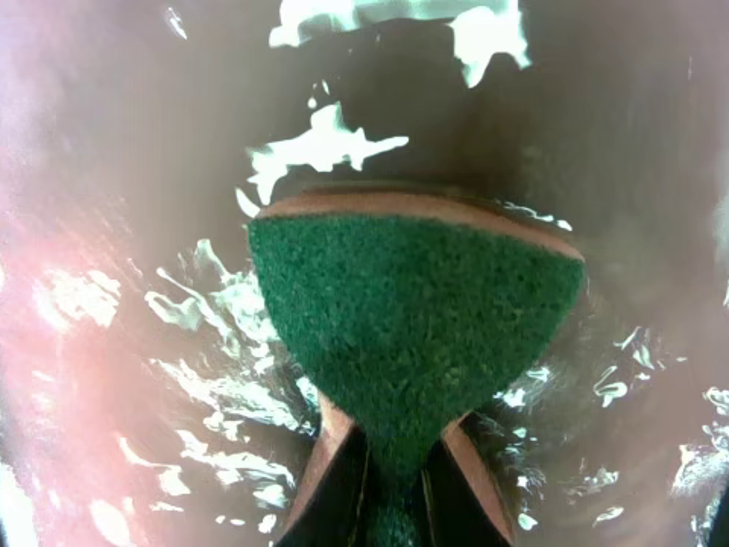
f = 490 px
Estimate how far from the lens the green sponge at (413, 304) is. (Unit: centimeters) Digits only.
7.5
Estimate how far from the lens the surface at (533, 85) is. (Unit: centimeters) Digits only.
9.0
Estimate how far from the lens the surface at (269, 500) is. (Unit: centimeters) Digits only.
12.3
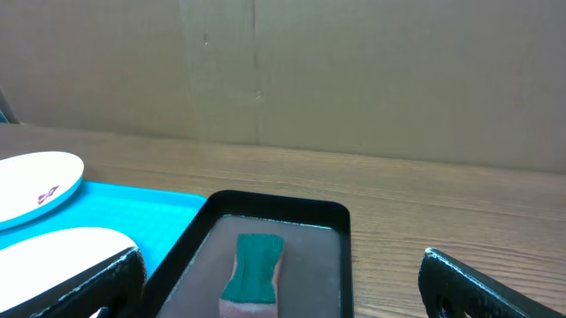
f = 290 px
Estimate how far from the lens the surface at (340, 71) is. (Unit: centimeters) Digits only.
54.7
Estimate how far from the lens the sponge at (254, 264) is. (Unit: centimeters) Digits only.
29.5
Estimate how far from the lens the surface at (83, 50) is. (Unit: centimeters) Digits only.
65.1
